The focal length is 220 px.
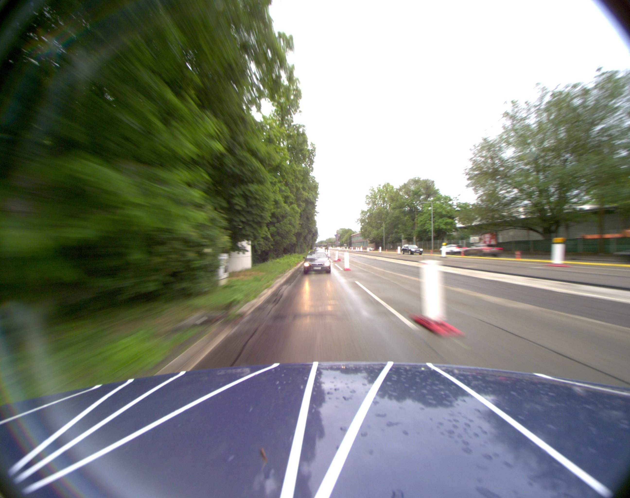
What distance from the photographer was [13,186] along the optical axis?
480cm

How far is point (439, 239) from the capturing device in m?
51.2

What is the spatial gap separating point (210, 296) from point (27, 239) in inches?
192

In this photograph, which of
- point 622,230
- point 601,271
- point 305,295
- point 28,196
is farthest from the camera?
point 622,230

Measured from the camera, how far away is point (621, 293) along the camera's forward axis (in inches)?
267

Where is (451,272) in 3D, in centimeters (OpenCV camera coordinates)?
(849, 135, 1389)

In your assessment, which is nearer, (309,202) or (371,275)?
(371,275)

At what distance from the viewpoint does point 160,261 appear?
5413 millimetres

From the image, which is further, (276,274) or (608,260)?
(608,260)

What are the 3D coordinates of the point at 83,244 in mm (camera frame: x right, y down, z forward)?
(-4737, -148, 4495)

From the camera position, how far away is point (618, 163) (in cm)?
1933

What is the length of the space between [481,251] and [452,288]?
20.8 meters

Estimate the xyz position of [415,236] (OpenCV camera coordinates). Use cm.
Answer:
(2594, -396, 5789)

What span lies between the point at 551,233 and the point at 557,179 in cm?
1008

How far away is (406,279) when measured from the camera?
12.1 m

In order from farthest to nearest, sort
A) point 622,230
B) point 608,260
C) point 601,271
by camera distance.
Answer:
point 622,230 → point 608,260 → point 601,271

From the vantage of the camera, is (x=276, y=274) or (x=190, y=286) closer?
(x=190, y=286)

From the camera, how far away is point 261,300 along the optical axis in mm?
7012

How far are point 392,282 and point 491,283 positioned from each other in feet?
13.7

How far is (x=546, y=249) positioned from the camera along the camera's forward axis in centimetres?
2611

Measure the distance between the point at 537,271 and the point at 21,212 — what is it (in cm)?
1978

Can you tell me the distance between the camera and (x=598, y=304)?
242 inches

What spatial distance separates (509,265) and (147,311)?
2088cm
